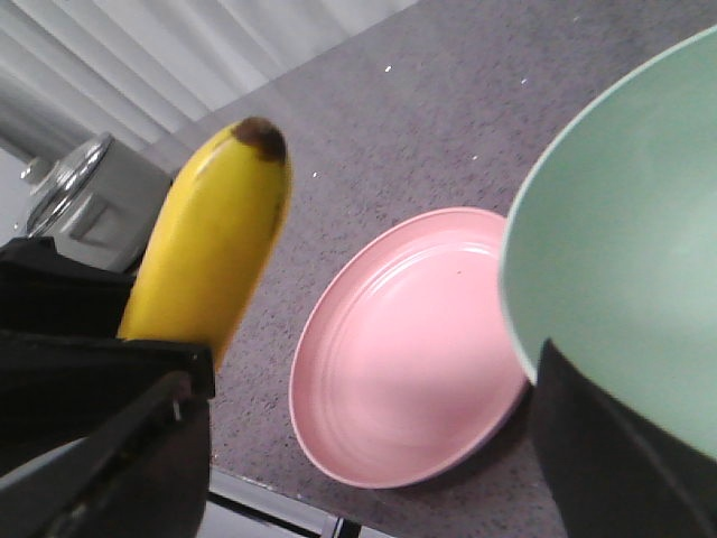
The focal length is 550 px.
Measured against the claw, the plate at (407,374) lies right.
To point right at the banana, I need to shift 43 mm to the left and 25 mm up.
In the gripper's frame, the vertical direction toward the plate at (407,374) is down.
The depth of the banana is 163 mm.
